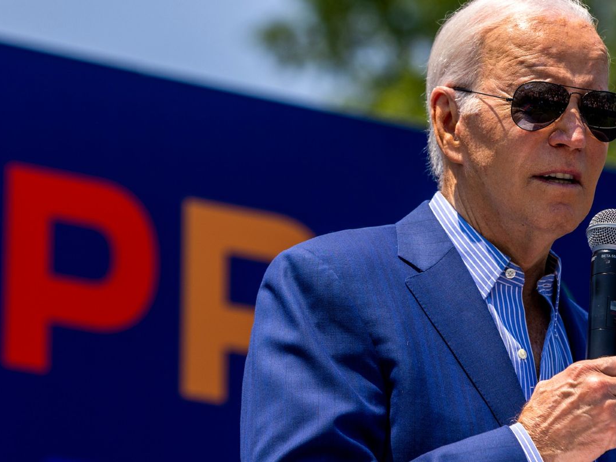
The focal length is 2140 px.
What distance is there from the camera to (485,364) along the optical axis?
16.0 feet

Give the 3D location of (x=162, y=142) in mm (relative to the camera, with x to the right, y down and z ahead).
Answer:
(-713, -435, 10484)

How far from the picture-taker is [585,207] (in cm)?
547

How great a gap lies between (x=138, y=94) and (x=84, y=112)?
1.37 ft

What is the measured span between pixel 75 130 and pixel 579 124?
197 inches

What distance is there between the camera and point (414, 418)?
4649 millimetres

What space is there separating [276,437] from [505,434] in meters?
0.48

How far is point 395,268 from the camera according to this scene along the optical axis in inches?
204

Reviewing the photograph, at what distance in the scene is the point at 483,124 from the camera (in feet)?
18.4

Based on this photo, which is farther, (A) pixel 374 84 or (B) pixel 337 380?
(A) pixel 374 84

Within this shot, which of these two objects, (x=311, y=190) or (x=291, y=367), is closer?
(x=291, y=367)

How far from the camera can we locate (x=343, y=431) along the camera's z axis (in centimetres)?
448

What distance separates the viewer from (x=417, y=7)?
96.7ft

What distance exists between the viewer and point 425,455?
4.45 m

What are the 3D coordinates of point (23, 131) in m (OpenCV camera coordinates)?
(-1.31, -0.46, 9.84)

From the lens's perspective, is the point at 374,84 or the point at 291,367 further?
the point at 374,84

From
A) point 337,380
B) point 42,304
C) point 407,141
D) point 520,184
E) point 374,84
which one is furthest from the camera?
point 374,84

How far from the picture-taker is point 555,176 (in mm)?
5403

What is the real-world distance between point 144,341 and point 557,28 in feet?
15.8

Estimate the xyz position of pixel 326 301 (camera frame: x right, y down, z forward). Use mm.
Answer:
(42, 160, 4832)

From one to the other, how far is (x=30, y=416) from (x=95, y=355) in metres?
0.54

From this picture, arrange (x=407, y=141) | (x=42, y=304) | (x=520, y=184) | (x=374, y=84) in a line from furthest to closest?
(x=374, y=84) > (x=407, y=141) > (x=42, y=304) > (x=520, y=184)

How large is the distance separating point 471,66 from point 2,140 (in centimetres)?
440
